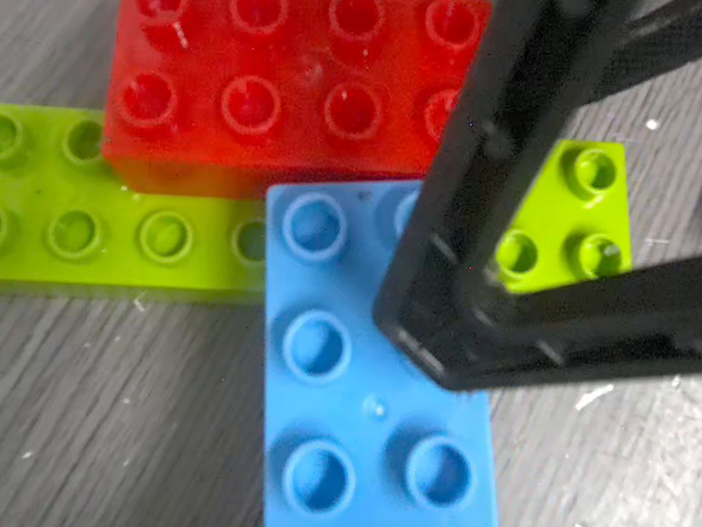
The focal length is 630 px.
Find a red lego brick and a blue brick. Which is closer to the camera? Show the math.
Red lego brick: pixel (273, 83), depth ≈ 10.7 cm
Blue brick: pixel (379, 468), depth ≈ 8.4 cm
Comparison: 8.4 < 10.7
Closer to the camera: blue brick
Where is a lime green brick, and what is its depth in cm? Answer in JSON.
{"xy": [52, 229], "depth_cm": 11.3}
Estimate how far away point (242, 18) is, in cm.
10.9
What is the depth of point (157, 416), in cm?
12.7
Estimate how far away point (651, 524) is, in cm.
13.0
